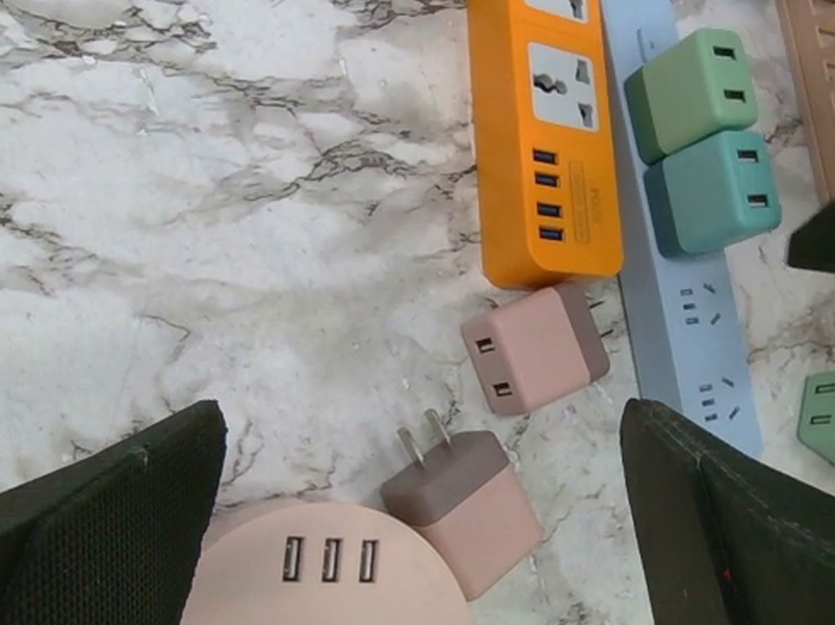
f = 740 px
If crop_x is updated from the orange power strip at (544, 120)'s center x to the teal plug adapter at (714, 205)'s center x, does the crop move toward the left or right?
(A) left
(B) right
(B)
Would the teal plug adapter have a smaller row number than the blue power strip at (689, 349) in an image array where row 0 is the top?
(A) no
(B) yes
(B)
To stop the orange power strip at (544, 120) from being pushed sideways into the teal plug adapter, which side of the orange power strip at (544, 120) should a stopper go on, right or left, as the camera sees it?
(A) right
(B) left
(A)
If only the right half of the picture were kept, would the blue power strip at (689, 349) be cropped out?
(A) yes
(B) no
(B)
